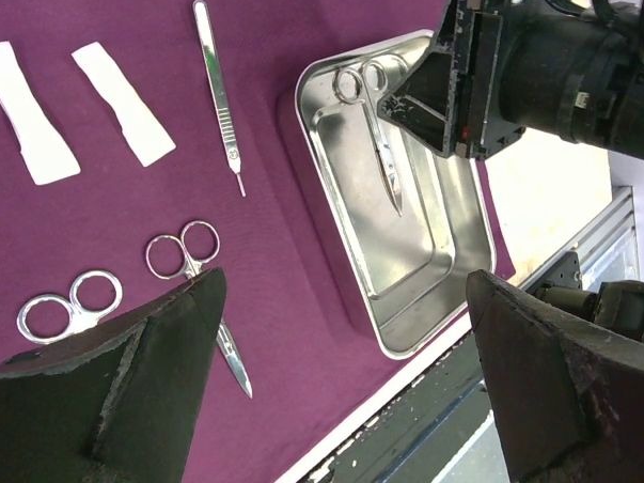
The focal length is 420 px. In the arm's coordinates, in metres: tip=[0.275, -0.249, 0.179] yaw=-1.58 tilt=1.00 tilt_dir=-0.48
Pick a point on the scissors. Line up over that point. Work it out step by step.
Scissors: at (83, 317)
Where the gripper would land: (211, 251)
Gap right in the image ≈ -0.076 m
Gap up in the image ≈ -0.036 m
Image right, in the arm's axes = (cos(yaw), sin(yaw)) = (cos(-1.58), sin(-1.58)) = (-0.009, -1.000)
Image up, in the arm's axes = (-sin(yaw), cos(yaw)) = (1.000, -0.009)
Move = gap right × image right + gap up × image up = -0.076 × (-0.009, -1.000) + (-0.036) × (1.000, -0.009) = (-0.035, 0.076) m
Target = tip + move = (0.275, -0.249) + (-0.035, 0.076) = (0.240, -0.173) m
Length of the move = √((-0.035)² + 0.076²) = 0.084 m
Lined up before the move (within 0.02 m)? 0.084 ≥ 0.02, so no
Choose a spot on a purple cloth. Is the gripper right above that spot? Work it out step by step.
Purple cloth: at (278, 20)
Where the gripper would land: (211, 251)
Gap right in the image ≈ 0.046 m
Gap up in the image ≈ 0.163 m
Image right, in the arm's axes = (cos(yaw), sin(yaw)) = (cos(-1.58), sin(-1.58)) = (-0.009, -1.000)
Image up, in the arm's axes = (-sin(yaw), cos(yaw)) = (1.000, -0.009)
Move = gap right × image right + gap up × image up = 0.046 × (-0.009, -1.000) + 0.163 × (1.000, -0.009) = (0.163, -0.047) m
Target = tip + move = (0.275, -0.249) + (0.163, -0.047) = (0.438, -0.296) m
Length of the move = √(0.163² + (-0.047)²) = 0.170 m
Lined up (within 0.02 m)? 0.170 ≥ 0.02, so no
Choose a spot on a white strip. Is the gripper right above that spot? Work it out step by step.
White strip: at (150, 141)
Where the gripper would land: (211, 251)
Gap right in the image ≈ -0.039 m
Gap up in the image ≈ 0.070 m
Image right, in the arm's axes = (cos(yaw), sin(yaw)) = (cos(-1.58), sin(-1.58)) = (-0.009, -1.000)
Image up, in the arm's axes = (-sin(yaw), cos(yaw)) = (1.000, -0.009)
Move = gap right × image right + gap up × image up = -0.039 × (-0.009, -1.000) + 0.070 × (1.000, -0.009) = (0.070, 0.038) m
Target = tip + move = (0.275, -0.249) + (0.070, 0.038) = (0.345, -0.211) m
Length of the move = √(0.070² + 0.038²) = 0.080 m
Lined up (within 0.02 m)? 0.080 ≥ 0.02, so no
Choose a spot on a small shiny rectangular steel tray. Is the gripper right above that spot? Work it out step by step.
Small shiny rectangular steel tray: at (401, 268)
Where the gripper would land: (211, 251)
Gap right in the image ≈ 0.180 m
Gap up in the image ≈ -0.026 m
Image right, in the arm's axes = (cos(yaw), sin(yaw)) = (cos(-1.58), sin(-1.58)) = (-0.009, -1.000)
Image up, in the arm's axes = (-sin(yaw), cos(yaw)) = (1.000, -0.009)
Move = gap right × image right + gap up × image up = 0.180 × (-0.009, -1.000) + (-0.026) × (1.000, -0.009) = (-0.028, -0.180) m
Target = tip + move = (0.275, -0.249) + (-0.028, -0.180) = (0.247, -0.429) m
Length of the move = √((-0.028)² + (-0.180)²) = 0.182 m
Lined up (within 0.02 m)? 0.182 ≥ 0.02, so no
